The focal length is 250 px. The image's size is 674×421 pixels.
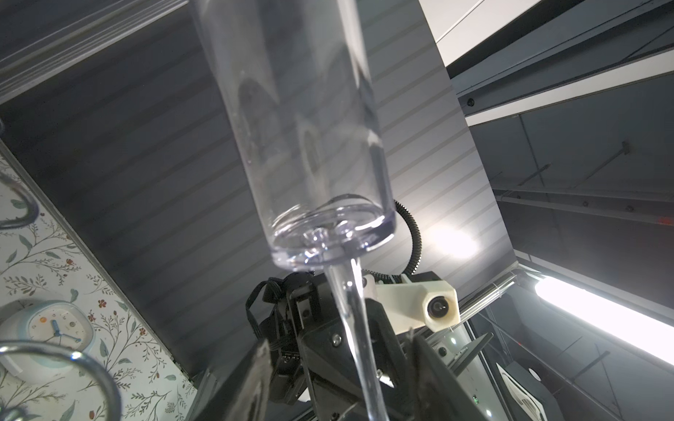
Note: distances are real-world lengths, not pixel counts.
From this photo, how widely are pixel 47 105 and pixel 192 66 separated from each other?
0.992 feet

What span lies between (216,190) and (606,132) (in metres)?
3.171

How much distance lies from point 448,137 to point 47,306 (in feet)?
2.844

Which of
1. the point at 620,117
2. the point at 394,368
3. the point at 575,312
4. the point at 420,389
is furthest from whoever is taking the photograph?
the point at 620,117

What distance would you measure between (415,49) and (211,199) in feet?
2.046

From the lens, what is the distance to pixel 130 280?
59.3 centimetres

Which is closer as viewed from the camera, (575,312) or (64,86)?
(64,86)

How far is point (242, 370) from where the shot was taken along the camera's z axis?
75mm

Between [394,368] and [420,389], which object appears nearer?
[420,389]

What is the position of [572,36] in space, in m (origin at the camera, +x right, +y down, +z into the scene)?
(1.729, -1.193, 1.785)

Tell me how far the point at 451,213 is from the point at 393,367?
25.38 inches

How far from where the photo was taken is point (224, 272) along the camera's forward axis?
62.6 cm

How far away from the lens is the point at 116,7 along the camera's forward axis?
1.627ft

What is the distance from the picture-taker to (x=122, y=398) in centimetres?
42.9

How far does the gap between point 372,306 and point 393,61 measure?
2.047 ft

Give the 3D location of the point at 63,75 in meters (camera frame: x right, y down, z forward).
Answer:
(-0.575, -0.267, 0.520)

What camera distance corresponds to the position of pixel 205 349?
0.647m

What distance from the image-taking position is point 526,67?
2246 mm

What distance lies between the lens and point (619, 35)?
162.6 centimetres

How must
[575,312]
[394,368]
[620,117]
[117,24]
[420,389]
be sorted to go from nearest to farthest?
[420,389] < [394,368] < [117,24] < [575,312] < [620,117]

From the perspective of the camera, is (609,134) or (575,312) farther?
(609,134)

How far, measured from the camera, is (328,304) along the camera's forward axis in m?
0.199

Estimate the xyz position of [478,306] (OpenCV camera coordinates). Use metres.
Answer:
(0.436, 0.275, 0.750)
